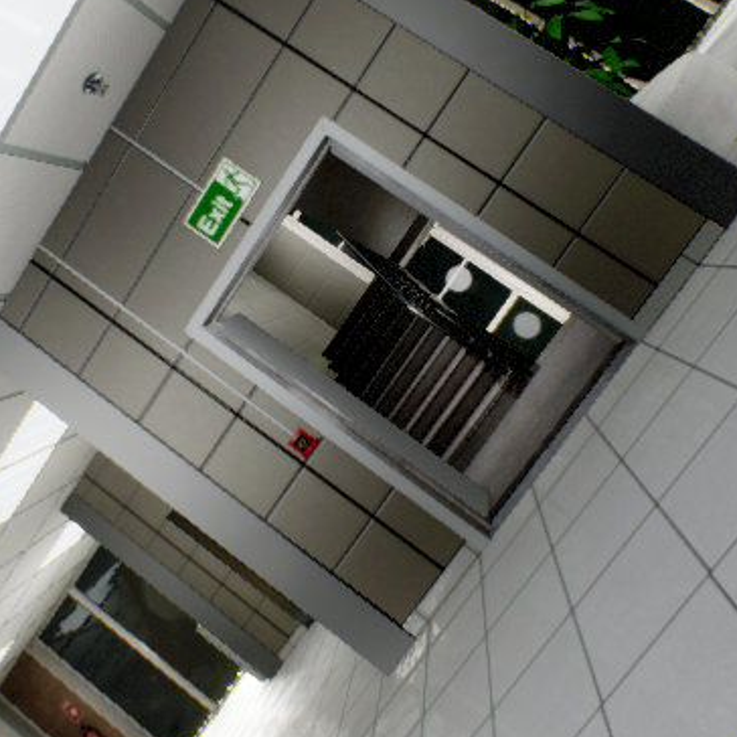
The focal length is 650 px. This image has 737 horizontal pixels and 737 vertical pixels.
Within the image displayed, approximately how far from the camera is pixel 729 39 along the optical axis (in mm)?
6651

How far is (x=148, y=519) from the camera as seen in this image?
813 cm

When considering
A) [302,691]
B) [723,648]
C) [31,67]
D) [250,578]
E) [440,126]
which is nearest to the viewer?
[723,648]

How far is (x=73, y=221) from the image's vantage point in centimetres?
392

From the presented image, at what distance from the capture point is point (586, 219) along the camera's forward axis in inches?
139

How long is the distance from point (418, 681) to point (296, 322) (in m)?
5.98

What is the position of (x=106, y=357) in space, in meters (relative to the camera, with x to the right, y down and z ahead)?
(-1.67, -0.09, 4.05)

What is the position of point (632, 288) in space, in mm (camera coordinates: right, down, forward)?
(1428, -462, 3569)

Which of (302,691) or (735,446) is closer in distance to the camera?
(735,446)

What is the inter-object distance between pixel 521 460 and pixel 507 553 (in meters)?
0.88

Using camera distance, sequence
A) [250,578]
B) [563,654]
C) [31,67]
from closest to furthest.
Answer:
[563,654], [31,67], [250,578]

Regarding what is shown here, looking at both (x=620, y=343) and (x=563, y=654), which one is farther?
(x=620, y=343)

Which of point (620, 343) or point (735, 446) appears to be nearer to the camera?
point (735, 446)

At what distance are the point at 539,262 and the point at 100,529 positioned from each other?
6.78 metres

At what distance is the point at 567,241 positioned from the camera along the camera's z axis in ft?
11.7

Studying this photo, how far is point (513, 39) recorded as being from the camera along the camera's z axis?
337 centimetres

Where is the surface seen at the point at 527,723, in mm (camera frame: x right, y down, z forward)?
(522, 1158, 2403)

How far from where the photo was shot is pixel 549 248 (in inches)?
141

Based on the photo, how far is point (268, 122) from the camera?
12.0 ft

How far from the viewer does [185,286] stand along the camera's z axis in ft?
12.8

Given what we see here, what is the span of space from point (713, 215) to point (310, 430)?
252 centimetres

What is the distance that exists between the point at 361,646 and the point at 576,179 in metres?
2.98

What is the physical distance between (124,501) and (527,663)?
6.58m
